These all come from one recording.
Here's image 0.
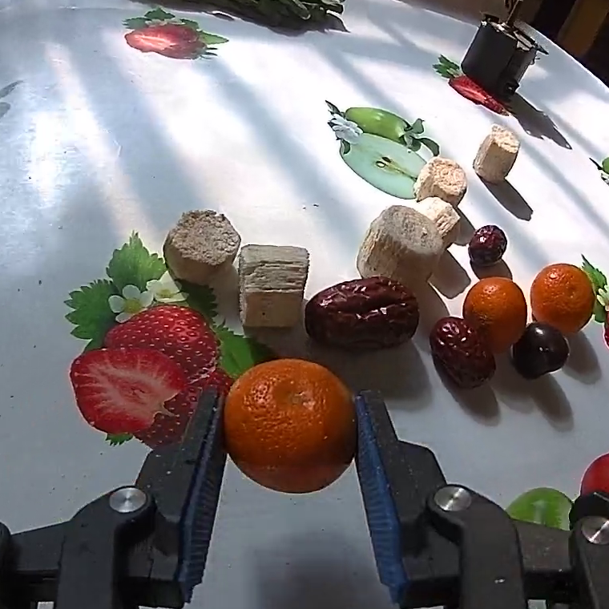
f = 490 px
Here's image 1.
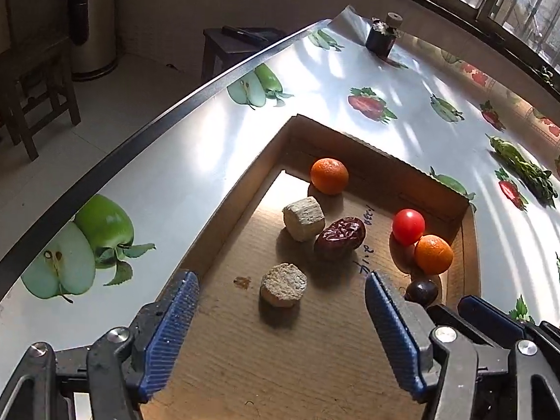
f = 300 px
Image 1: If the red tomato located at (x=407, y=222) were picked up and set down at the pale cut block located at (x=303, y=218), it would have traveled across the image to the left.
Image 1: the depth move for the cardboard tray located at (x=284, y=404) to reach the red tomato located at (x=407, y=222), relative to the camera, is farther
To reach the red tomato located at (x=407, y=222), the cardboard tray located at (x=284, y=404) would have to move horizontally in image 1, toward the right.
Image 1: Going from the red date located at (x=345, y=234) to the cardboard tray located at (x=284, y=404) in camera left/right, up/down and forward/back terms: 43mm to the left, 98mm down and 61mm back.
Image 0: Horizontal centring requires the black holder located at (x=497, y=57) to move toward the left.
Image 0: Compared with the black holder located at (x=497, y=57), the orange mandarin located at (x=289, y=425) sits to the left in the photo.
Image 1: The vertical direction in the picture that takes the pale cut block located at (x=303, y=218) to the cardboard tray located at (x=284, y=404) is down.
